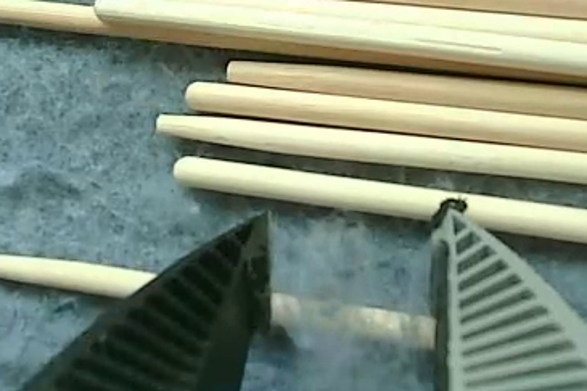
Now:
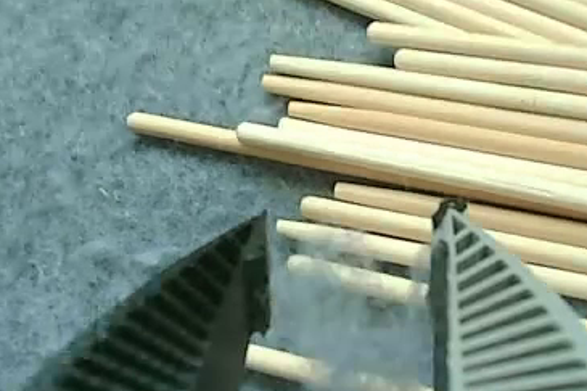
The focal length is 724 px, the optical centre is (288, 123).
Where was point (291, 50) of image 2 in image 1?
out of view
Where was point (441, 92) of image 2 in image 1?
out of view
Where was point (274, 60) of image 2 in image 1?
out of view
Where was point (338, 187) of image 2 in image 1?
[232, 67]
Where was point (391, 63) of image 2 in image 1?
out of view
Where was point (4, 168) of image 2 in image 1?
out of view
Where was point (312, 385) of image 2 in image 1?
hidden
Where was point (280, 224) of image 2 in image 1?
[164, 120]
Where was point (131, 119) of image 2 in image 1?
out of view
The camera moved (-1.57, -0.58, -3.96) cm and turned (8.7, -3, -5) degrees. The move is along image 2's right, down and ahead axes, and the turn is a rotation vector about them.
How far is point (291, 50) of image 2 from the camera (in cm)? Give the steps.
In image 1: out of view, so can't triangulate
Depth by eye ≈ 19.9 cm
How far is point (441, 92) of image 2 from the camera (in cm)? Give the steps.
In image 1: out of view, so can't triangulate
Depth by eye ≈ 17.9 cm
